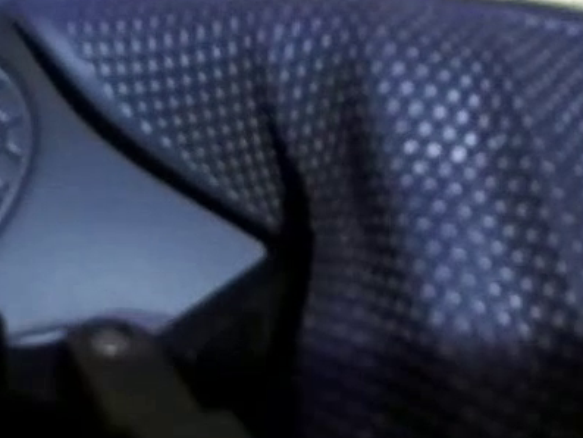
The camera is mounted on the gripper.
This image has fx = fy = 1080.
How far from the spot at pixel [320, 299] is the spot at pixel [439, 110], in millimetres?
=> about 29 millimetres
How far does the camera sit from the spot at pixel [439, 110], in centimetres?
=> about 15 centimetres
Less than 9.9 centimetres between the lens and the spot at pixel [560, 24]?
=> no
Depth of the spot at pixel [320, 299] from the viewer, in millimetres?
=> about 145 millimetres
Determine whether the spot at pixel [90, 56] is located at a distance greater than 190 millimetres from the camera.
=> no
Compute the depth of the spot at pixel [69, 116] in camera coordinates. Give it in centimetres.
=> about 16 centimetres
